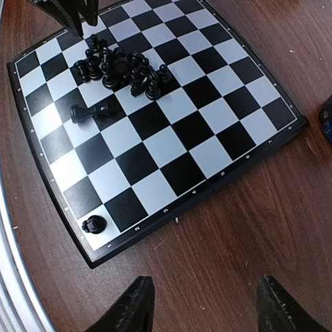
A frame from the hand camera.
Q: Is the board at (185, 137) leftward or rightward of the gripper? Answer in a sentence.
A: Relative to the end effector, the board at (185, 137) falls on the left.
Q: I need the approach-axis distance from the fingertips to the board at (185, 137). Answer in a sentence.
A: Along the gripper's pointing direction, the board at (185, 137) lies ahead of the fingertips by 15.7 centimeters.
